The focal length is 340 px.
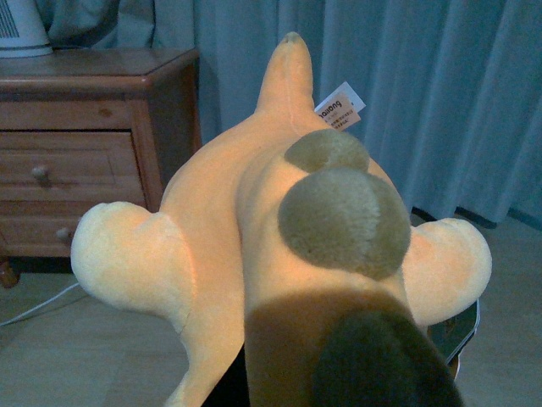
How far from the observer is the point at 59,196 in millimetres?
672

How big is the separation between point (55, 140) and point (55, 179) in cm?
8.5

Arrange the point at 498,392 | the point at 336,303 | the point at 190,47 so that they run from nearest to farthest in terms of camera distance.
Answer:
the point at 336,303 < the point at 498,392 < the point at 190,47

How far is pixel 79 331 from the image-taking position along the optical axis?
72.1 centimetres

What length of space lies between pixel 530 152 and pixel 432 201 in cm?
26.9

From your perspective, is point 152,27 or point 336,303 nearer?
point 336,303

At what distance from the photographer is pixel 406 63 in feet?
2.702

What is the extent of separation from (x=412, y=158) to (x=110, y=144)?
76.2cm

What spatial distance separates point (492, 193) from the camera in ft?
3.166

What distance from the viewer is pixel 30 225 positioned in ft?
2.346

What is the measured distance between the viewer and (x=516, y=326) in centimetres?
72.3

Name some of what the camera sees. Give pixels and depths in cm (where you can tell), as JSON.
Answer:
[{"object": "plush animal", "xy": [255, 220]}, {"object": "floor", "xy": [77, 357], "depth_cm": 67.5}, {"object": "wooden nightstand", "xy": [85, 111], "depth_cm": 58.0}, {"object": "white paper tag", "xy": [340, 105]}, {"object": "curtain", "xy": [423, 102], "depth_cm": 84.6}]

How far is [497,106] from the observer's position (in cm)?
84.7

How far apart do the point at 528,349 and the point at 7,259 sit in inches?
46.03

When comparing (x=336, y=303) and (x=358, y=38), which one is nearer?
(x=336, y=303)

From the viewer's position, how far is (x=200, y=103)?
3.038 ft

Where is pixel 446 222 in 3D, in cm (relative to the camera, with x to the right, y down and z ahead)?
(7.6, 0.7, 14.6)

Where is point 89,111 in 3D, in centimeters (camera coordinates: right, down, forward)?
(-31.5, -16.6, 58.0)
